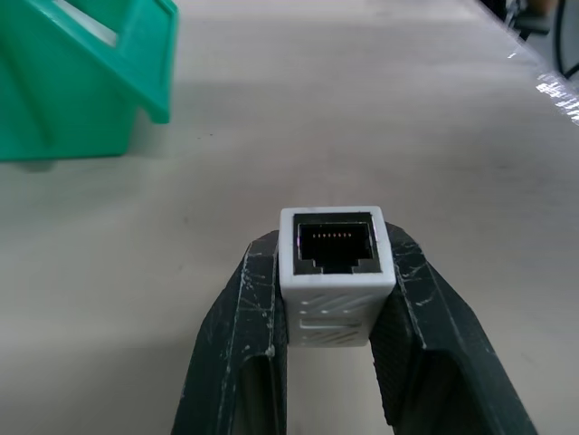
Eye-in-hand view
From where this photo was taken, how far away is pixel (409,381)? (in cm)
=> It's about 6.1 cm away.
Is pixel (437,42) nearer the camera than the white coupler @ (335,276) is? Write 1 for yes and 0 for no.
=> 0
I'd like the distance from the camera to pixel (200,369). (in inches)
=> It's 2.2 in away.
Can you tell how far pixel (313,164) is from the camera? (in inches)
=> About 6.5 in from the camera.
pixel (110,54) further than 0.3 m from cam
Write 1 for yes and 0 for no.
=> 0
